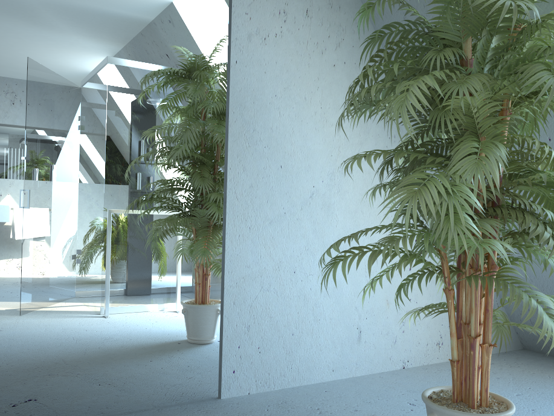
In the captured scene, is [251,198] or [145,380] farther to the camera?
[251,198]

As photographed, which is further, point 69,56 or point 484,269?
point 69,56

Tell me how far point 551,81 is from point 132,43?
63.2 inches

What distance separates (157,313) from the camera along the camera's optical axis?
2.29m

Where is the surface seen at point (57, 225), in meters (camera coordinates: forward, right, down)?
(2.07, -0.85, 0.07)

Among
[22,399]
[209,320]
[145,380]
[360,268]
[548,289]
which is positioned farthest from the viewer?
[548,289]

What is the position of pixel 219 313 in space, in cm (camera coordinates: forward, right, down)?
(244, -26, 48)

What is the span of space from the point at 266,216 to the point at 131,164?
68 centimetres

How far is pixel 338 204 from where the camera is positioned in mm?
2775

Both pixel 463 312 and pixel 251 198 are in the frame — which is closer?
pixel 463 312

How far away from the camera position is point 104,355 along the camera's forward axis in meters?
2.16

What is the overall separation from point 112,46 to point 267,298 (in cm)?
131

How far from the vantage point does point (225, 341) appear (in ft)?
7.98

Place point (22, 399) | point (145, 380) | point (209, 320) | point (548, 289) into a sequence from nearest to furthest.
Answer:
point (22, 399)
point (145, 380)
point (209, 320)
point (548, 289)

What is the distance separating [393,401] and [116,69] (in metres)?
1.91

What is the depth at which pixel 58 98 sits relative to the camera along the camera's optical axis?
2076 mm

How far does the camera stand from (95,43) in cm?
215

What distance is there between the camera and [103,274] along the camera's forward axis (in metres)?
2.16

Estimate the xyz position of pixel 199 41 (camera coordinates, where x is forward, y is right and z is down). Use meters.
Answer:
(2.39, -0.34, -0.74)

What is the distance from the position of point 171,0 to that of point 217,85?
1.32ft

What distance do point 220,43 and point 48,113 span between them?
83 cm

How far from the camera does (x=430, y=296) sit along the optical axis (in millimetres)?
3133

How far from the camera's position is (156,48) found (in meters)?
2.28
